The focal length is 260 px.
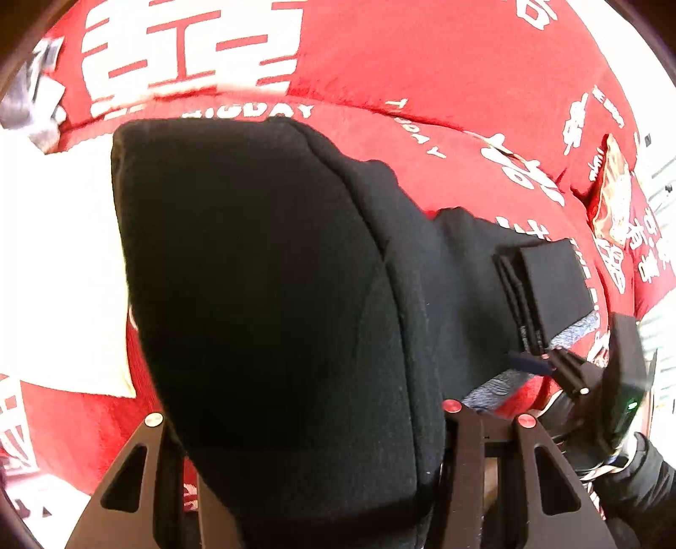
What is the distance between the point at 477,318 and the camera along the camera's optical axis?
23.0 centimetres

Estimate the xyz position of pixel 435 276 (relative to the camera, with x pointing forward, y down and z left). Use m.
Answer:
(0.225, -0.011, -0.087)

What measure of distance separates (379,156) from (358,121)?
9.5 cm

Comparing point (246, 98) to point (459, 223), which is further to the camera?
point (246, 98)

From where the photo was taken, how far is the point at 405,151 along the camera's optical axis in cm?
34.6

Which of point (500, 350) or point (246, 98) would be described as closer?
point (500, 350)

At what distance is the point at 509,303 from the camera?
0.25 metres

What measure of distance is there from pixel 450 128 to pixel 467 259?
0.35 meters

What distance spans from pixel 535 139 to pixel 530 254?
0.44m

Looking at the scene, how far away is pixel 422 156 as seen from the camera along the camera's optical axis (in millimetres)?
350

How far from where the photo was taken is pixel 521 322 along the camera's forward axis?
0.24 metres

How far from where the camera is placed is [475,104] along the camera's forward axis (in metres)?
0.35

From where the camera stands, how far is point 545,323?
8.94 inches

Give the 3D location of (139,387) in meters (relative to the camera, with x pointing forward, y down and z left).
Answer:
(0.141, 0.073, 0.148)

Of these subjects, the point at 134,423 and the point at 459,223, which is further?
the point at 459,223

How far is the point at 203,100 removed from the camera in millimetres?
274

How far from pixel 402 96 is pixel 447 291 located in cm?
35.1
